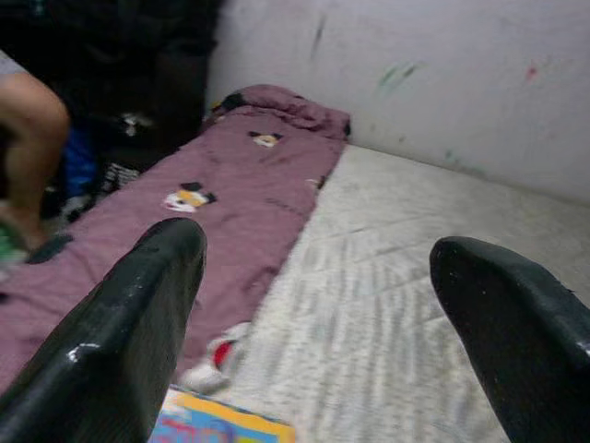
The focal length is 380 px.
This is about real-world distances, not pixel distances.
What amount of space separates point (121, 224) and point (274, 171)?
0.450 m

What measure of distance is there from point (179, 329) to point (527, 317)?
71mm

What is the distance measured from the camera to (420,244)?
918 mm

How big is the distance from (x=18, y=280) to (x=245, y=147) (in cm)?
72.0

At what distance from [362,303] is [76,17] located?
42.09 inches

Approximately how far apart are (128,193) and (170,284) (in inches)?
33.80

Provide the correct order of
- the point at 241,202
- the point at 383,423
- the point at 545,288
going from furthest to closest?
1. the point at 241,202
2. the point at 383,423
3. the point at 545,288

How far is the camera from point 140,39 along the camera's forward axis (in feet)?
3.371

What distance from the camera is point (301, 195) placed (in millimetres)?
964

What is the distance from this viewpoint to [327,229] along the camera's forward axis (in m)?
0.901

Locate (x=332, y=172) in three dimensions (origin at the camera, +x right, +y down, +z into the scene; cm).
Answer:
(11.7, -16.1, 119.6)

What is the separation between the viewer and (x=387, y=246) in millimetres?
884

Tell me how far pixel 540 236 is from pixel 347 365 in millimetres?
825

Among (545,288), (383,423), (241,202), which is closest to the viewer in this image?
(545,288)

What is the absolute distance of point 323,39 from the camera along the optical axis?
1332 millimetres

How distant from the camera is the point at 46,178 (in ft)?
3.321

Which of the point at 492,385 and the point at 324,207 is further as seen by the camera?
the point at 324,207

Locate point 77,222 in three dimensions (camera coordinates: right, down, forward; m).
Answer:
(-0.430, 0.000, 0.734)

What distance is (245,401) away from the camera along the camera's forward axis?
0.503 m

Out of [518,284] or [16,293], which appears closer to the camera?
[518,284]

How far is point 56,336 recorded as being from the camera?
2.24 inches

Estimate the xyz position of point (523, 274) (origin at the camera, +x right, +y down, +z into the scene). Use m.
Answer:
(0.045, 0.010, 0.072)

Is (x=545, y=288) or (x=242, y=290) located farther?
(x=242, y=290)
